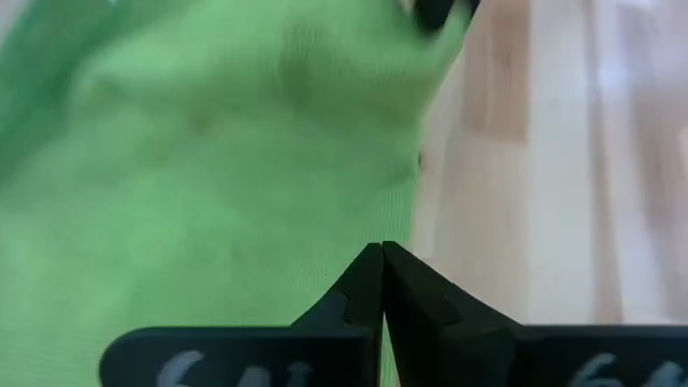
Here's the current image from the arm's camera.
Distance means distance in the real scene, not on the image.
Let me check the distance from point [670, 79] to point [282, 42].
About 236 mm.
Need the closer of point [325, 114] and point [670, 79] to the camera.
Point [325, 114].
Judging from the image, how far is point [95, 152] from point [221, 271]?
About 79 mm.
